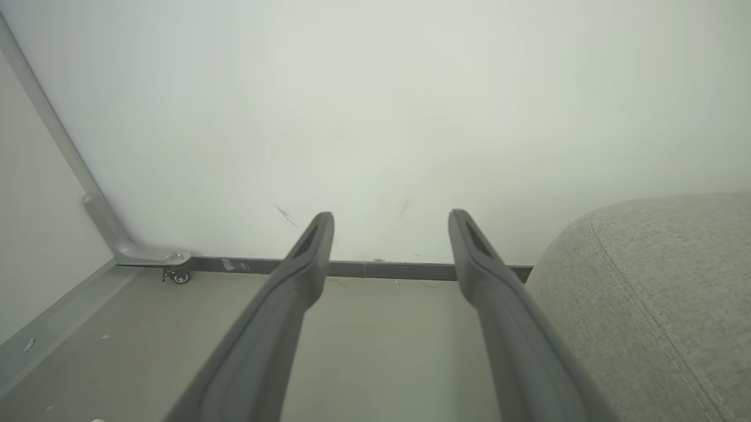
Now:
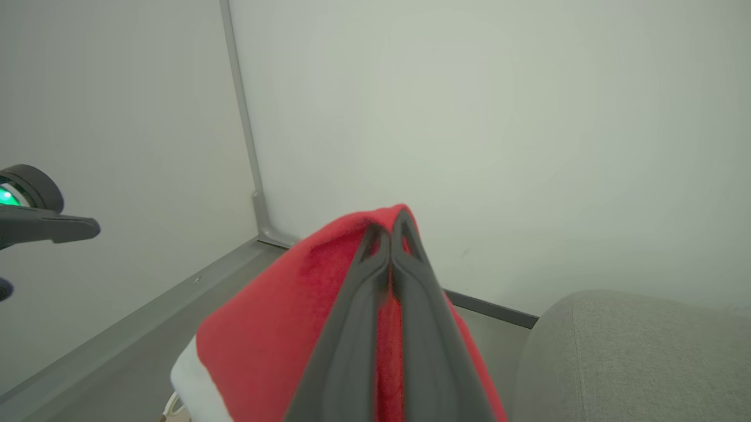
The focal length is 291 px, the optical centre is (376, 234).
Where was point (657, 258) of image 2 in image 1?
[637, 114]
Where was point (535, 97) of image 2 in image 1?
out of view
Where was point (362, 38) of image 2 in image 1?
out of view
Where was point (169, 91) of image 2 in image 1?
out of view
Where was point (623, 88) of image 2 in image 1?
out of view
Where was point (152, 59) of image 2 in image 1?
out of view
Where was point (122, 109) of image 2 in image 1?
out of view
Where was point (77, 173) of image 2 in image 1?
out of view
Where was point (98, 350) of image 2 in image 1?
out of view
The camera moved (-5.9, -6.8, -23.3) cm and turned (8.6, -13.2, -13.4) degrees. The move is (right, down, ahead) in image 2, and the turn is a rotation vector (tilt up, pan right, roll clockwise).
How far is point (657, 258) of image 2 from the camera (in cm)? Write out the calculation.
In image 1: (637, 114)
Lens distortion: too large to triangulate
Estimated depth ≈ 57.1 cm
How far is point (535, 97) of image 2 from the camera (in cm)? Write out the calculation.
In image 1: out of view, so can't triangulate
Estimated depth ≈ 57.1 cm
